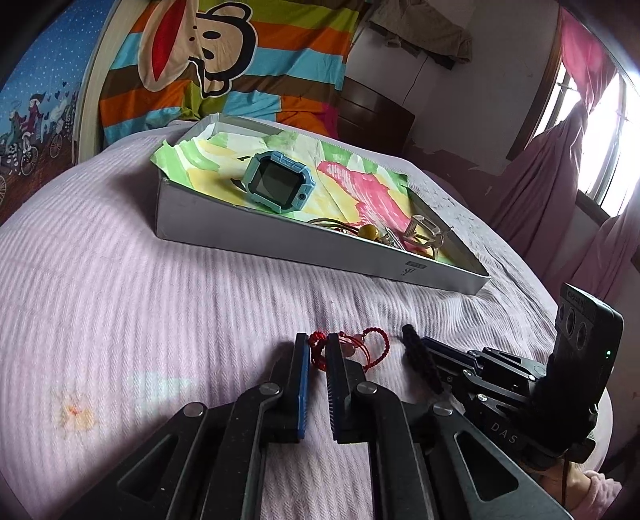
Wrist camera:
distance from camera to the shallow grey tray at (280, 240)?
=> Roughly 13.9 centimeters
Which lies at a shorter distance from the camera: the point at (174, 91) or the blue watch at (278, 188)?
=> The blue watch at (278, 188)
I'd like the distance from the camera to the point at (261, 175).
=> Roughly 17.4 centimeters
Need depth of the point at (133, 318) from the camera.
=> Roughly 7.4 centimeters
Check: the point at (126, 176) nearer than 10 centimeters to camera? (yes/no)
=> No
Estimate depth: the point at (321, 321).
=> Roughly 13.9 centimeters
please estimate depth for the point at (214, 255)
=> Roughly 12.8 centimeters
